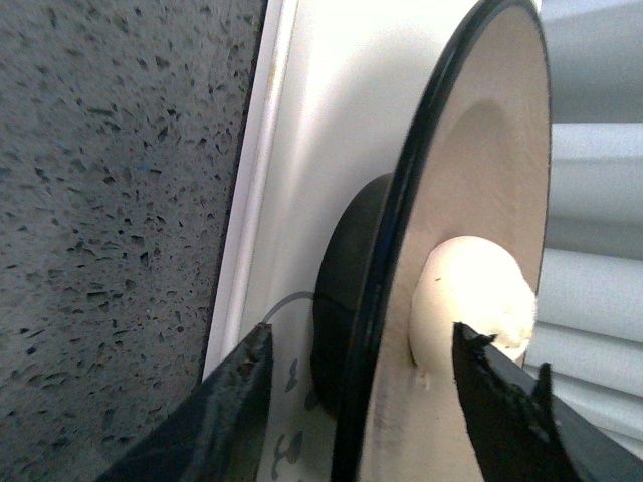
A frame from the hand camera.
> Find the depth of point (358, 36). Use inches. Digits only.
5.5
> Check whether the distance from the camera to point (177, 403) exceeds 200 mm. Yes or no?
No
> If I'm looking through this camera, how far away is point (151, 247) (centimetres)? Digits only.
8.9
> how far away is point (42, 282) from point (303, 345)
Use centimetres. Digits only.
8.1
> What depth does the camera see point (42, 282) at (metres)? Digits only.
0.073
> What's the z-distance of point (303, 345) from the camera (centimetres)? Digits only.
13.4
